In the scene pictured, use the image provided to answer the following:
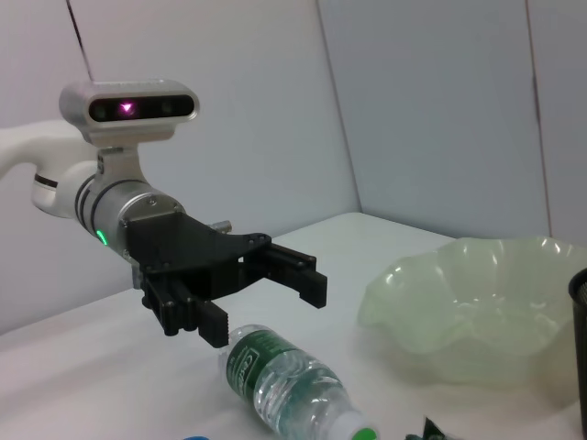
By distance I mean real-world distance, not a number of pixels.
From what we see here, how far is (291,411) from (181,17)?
0.641 m

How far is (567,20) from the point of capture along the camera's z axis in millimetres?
515

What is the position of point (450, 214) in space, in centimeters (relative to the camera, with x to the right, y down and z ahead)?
(20.7, -1.0, 76.3)

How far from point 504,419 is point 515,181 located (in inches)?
12.70

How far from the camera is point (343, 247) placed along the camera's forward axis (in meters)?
0.811

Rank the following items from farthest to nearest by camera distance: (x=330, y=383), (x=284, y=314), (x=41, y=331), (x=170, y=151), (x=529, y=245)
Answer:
(x=170, y=151), (x=41, y=331), (x=284, y=314), (x=529, y=245), (x=330, y=383)

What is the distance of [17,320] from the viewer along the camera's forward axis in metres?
0.810

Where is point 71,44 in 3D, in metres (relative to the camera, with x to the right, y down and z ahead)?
(-0.319, -0.247, 0.782)

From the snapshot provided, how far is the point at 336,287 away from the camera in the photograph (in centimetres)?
68.0

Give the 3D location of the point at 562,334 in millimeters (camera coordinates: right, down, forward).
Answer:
(177, 76, 378)

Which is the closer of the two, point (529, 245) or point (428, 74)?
point (529, 245)

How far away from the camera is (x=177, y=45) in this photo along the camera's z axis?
2.739 ft

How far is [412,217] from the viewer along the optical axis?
0.849m

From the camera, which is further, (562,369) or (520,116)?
(520,116)

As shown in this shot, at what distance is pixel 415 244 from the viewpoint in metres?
0.762

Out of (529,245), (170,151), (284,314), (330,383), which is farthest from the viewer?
(170,151)

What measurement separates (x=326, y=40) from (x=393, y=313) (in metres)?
0.550

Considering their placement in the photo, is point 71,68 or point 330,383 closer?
point 330,383

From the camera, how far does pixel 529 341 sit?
1.557 feet

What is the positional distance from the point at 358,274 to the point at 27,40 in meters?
0.544

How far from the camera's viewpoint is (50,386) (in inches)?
23.43

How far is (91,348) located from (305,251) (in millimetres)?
324

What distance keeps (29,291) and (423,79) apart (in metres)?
0.627
